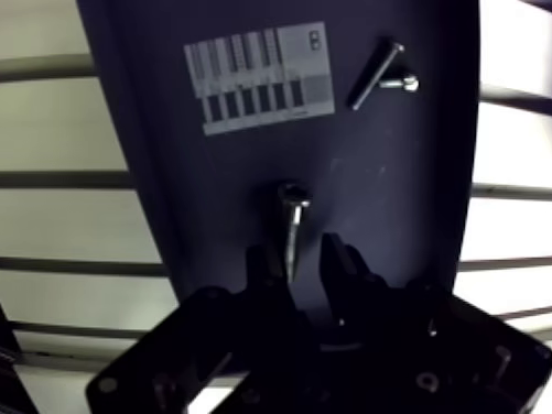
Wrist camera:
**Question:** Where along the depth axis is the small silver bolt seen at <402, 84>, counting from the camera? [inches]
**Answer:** Estimated at 5.9 inches.

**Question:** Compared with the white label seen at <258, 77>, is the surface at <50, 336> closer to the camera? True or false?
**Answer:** False

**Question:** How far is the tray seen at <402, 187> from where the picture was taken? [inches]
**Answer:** About 7.2 inches.

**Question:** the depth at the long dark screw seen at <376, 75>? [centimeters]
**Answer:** 14.9 centimeters, roughly.

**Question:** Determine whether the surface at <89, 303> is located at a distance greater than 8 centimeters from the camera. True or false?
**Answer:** True

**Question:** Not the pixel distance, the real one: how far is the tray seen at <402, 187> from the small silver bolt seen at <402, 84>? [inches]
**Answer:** About 2.0 inches, straight-line.

